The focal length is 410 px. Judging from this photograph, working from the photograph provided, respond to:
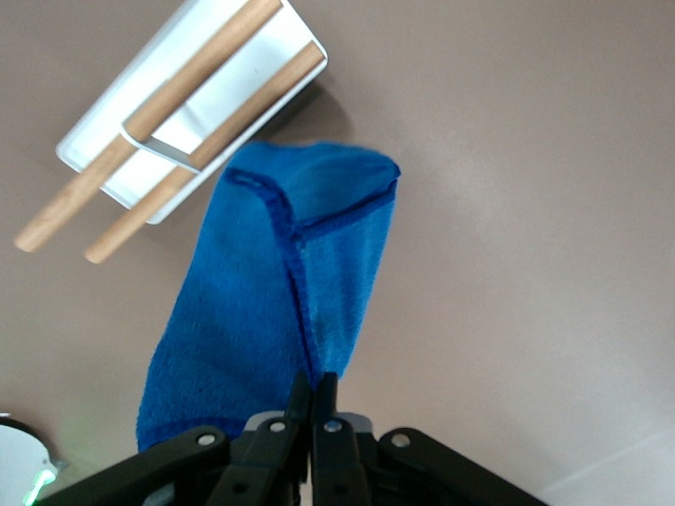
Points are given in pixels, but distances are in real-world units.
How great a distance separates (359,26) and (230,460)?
357 mm

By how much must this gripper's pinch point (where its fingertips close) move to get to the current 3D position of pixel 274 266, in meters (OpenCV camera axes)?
(-0.017, -0.059, 0.005)

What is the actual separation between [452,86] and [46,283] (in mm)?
475

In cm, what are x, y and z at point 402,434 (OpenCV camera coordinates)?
(1.7, 4.9, 11.2)

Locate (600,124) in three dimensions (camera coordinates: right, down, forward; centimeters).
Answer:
(28.5, -14.5, 44.4)

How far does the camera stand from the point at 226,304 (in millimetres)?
167

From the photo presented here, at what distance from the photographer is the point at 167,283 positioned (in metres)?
0.47

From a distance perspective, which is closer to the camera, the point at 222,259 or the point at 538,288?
the point at 222,259

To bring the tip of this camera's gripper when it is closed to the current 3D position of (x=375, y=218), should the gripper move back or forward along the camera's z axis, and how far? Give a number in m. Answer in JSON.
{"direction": "forward", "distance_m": 0.024}

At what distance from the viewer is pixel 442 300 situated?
0.55 metres

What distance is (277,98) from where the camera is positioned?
0.28m

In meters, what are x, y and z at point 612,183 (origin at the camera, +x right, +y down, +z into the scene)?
(0.329, -0.089, 0.491)

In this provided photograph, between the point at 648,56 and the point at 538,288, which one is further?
the point at 538,288

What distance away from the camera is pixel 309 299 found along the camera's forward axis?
0.16 metres

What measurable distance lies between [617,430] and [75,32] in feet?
3.58

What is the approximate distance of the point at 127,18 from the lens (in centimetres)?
32.4

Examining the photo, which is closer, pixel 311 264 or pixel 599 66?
pixel 311 264

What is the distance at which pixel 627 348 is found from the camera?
0.69m

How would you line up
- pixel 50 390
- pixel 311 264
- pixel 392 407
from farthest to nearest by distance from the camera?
pixel 392 407 → pixel 50 390 → pixel 311 264

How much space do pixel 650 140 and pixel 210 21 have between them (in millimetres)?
485

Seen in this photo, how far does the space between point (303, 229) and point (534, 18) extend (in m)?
0.35

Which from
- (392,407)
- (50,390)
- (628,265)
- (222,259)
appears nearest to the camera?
(222,259)

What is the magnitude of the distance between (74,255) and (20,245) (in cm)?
16.0

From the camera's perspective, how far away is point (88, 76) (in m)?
0.34

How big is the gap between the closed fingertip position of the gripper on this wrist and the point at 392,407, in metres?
0.55

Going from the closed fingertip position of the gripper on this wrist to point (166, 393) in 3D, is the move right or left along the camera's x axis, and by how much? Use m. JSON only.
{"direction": "left", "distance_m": 0.051}

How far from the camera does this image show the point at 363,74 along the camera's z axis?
376mm
